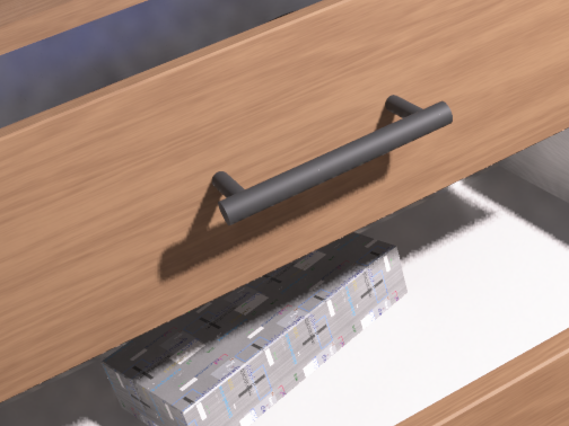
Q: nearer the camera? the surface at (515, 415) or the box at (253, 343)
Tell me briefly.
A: the surface at (515, 415)
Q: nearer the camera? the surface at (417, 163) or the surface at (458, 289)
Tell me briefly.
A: the surface at (417, 163)
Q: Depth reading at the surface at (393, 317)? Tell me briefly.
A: Depth: 592 mm.
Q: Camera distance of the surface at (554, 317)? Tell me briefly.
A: Somewhere near 551 mm.
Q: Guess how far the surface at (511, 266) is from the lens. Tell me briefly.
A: Maybe 605 mm.
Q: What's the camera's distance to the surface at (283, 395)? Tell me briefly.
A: It's 554 mm away.
